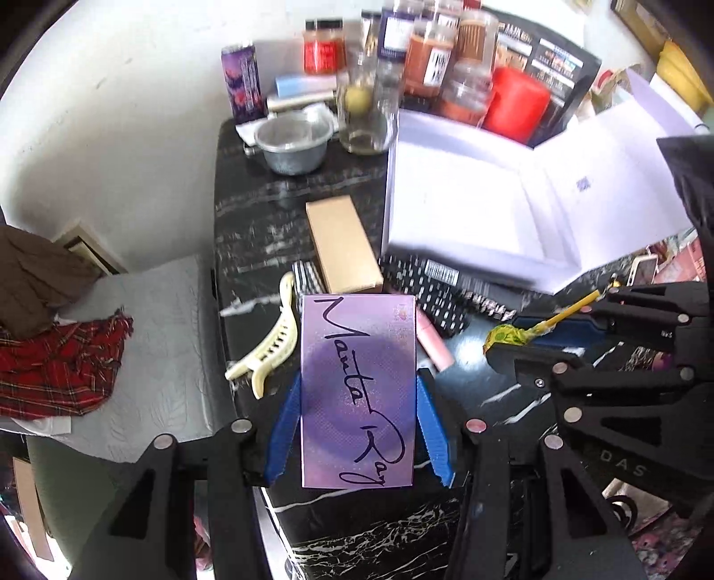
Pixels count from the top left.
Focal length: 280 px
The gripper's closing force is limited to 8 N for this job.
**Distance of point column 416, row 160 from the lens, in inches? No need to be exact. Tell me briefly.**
Approximately 13 inches.

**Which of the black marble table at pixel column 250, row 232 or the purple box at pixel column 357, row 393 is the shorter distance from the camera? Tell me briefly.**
the purple box

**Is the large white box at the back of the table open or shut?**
The large white box is open.

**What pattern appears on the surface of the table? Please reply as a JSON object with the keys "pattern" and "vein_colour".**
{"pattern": "marble veining", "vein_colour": "white"}

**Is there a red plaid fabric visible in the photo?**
Yes, there is.

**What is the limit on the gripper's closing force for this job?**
The gripper's closing force is limited to 8 N.

